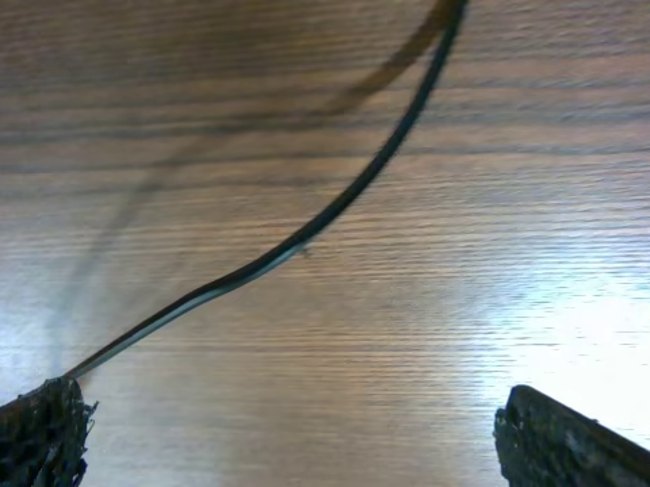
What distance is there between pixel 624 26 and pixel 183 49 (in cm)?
13.6

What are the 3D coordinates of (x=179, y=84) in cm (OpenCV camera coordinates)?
(-5.0, -5.4, 14.7)

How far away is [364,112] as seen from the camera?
5.76 inches

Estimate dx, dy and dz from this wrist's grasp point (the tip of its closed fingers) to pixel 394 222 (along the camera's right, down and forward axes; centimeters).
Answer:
(3.1, -4.2, 6.3)

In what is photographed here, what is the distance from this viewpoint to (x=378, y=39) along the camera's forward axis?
5.46 inches

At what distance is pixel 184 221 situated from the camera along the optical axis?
163 mm

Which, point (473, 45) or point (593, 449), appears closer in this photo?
point (593, 449)

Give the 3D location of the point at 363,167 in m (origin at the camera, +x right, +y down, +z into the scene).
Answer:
(0.013, -0.026, 0.152)

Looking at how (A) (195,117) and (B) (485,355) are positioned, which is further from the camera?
(B) (485,355)

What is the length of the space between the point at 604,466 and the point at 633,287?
0.116 metres

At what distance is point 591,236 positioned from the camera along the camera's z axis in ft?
0.509

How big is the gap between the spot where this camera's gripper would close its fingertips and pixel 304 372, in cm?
9.0

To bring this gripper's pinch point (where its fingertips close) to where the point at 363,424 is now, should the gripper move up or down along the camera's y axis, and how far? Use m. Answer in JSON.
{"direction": "down", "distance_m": 0.043}

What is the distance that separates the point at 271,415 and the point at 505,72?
0.524 feet

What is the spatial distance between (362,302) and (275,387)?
55 millimetres

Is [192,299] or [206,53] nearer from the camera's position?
[206,53]

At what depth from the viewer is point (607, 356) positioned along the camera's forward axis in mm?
170

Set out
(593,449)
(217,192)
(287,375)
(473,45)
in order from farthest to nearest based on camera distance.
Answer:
(287,375) → (217,192) → (473,45) → (593,449)

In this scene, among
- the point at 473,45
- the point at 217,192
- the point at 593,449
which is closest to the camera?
the point at 593,449

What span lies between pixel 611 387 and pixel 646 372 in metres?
0.013

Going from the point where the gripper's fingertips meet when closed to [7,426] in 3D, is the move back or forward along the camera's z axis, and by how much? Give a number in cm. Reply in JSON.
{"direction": "back", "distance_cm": 2.7}

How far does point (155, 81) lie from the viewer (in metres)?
0.147

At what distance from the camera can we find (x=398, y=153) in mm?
150

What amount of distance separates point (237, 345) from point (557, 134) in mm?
139

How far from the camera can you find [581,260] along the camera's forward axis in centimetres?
15.8

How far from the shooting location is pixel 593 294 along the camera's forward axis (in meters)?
0.162

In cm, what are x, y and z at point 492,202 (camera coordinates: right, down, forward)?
(5.7, -1.4, 15.3)
